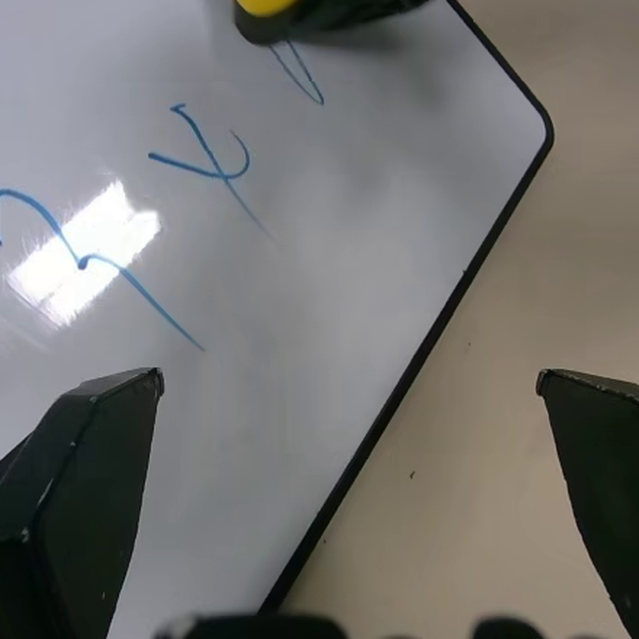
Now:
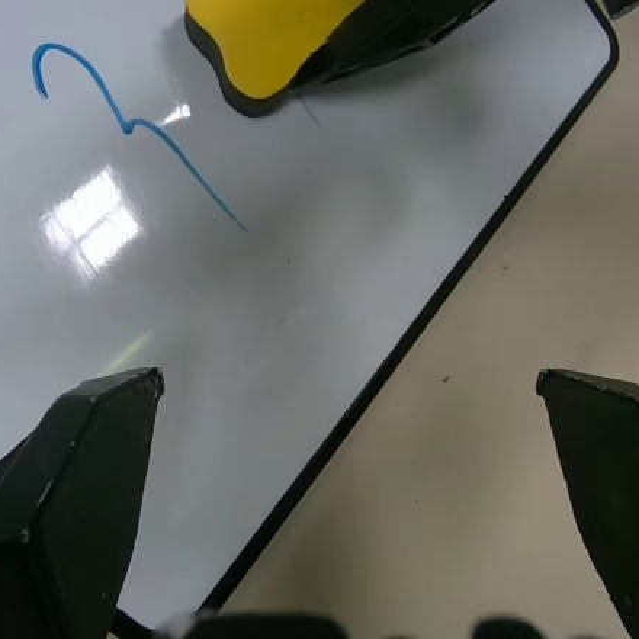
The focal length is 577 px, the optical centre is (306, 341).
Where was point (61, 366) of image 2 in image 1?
hidden
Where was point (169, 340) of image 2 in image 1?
hidden
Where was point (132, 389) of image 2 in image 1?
on the gripper
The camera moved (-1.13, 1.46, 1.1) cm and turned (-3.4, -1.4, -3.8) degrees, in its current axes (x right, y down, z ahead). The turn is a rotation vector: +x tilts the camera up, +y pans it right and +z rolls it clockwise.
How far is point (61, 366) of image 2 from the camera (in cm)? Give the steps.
Same point in image 1: hidden, so can't triangulate
Depth ~ 13.8 cm
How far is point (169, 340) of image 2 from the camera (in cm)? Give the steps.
Same point in image 1: hidden, so can't triangulate
Depth ~ 14.9 cm
